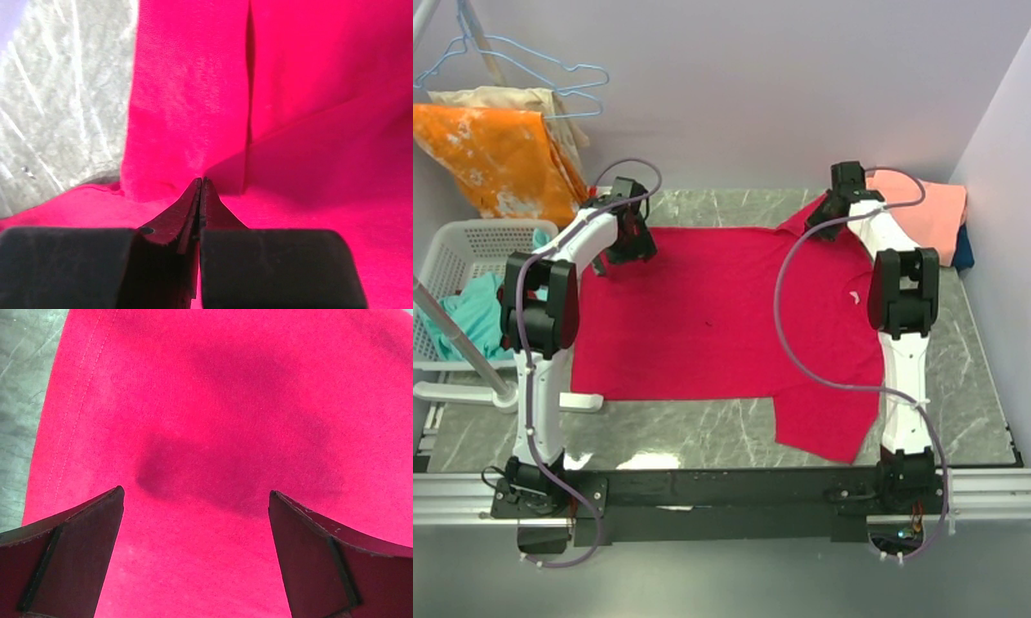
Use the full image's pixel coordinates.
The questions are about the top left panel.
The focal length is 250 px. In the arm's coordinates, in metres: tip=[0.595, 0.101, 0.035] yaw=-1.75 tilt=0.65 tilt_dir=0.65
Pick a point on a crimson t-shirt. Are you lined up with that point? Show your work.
Crimson t-shirt: at (310, 96)
Where the gripper would land if lowered vertically: (211, 176)
Gap right in the picture ≈ 0.050 m
Gap up in the picture ≈ 0.055 m
Picture right, in the arm's axes = (cos(yaw), sin(yaw)) = (cos(-1.75), sin(-1.75)) = (-0.178, -0.984)
Picture up, in the arm's axes = (-sin(yaw), cos(yaw)) = (0.984, -0.178)
Move = gap right × picture right + gap up × picture up = 0.050 × (-0.178, -0.984) + 0.055 × (0.984, -0.178) = (0.045, -0.059) m
Target = tip + move = (0.595, 0.101) + (0.045, -0.059) = (0.640, 0.042) m
Distance to move = √(0.045² + (-0.059)²) = 0.074 m
Lined up (within 0.02 m)? 0.074 ≥ 0.02, so no
